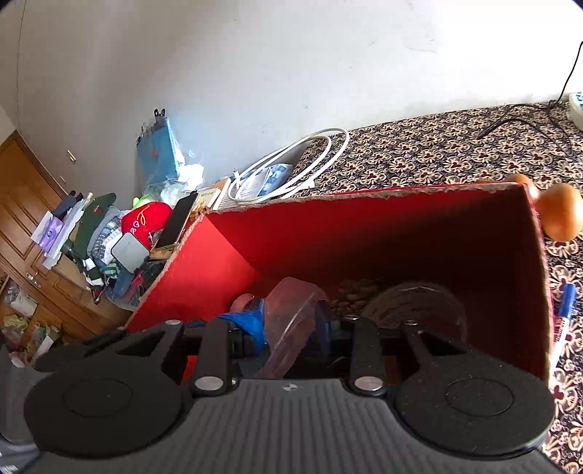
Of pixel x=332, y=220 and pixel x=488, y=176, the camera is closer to pixel x=332, y=220.
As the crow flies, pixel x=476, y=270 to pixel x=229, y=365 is 7.8 inches.
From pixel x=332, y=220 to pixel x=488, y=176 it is 9.6 inches.
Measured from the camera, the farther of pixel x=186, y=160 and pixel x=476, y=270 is pixel x=186, y=160.
